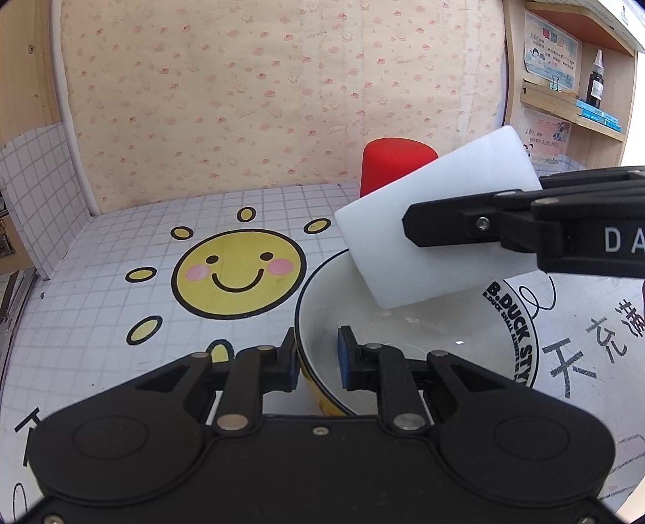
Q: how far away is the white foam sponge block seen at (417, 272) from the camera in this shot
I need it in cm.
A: 13.3 centimeters, roughly.
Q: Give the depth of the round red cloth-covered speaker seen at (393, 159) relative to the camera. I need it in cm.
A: Roughly 25.3 centimeters from the viewpoint.
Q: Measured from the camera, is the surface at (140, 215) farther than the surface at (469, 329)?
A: yes
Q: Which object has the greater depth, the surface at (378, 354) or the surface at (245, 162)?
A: The surface at (245, 162) is deeper.
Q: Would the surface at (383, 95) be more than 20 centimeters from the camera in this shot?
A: yes
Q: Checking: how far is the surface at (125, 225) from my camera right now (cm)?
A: Estimated at 31.3 centimeters.
